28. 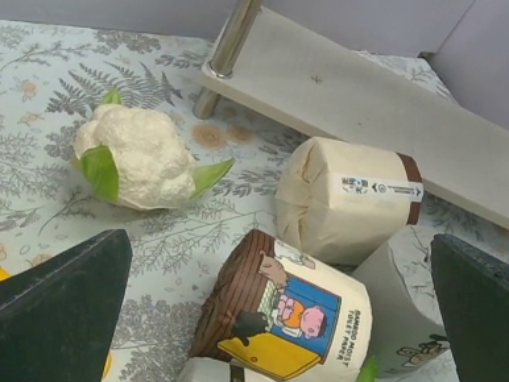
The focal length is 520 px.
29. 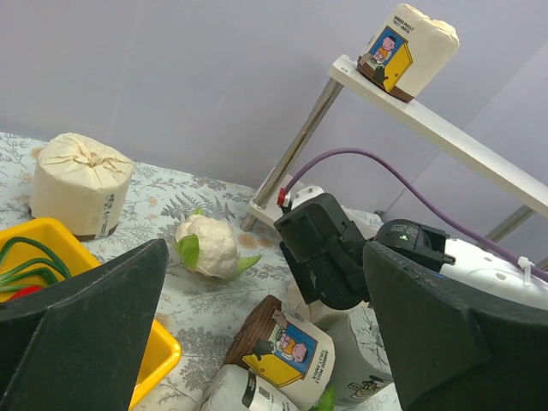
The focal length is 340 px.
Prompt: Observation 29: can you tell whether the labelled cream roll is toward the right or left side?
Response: left

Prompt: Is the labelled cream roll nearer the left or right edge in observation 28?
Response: right

